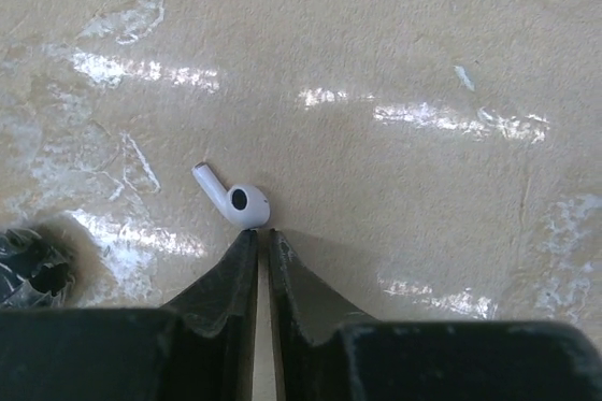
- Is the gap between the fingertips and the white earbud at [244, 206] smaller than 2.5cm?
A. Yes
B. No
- A
